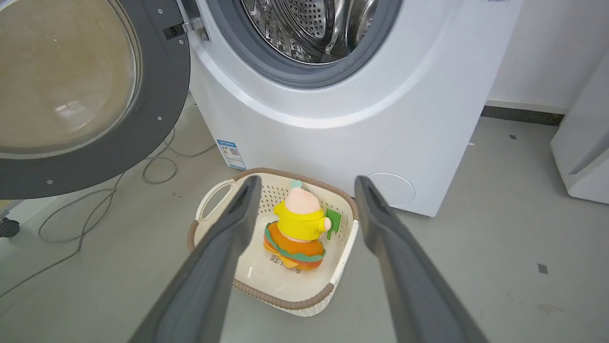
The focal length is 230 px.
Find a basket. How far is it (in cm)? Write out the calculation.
Position in the image: (295, 289)
Opposite edges: (248, 293), (297, 174)
Apparent size = √((297 - 248)² + (293 - 174)²) = 129 px
Real size ≈ 24.8 cm
Distance = focal length × real size / apparent size = 230 × 24.8 / 129 = 44.2 cm
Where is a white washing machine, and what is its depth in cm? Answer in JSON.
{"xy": [341, 84], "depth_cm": 42.1}
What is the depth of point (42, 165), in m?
0.373
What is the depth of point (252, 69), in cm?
48.4
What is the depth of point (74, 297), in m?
0.532
